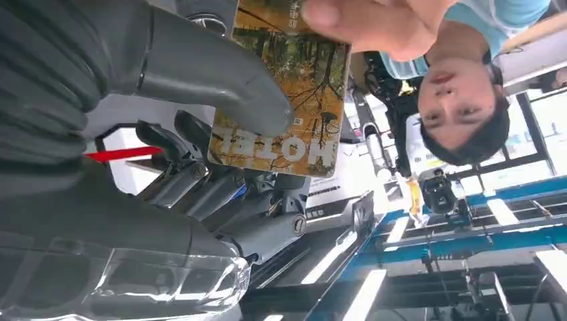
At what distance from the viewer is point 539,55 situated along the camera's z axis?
2244 mm

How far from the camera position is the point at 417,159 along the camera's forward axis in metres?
1.733

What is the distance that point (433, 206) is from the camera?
6.136 feet

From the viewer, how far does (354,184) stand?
7.788 metres

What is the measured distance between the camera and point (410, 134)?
173.7 centimetres

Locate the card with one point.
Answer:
[288,94]

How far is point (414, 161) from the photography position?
1739 millimetres

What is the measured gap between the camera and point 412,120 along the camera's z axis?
172.9 centimetres
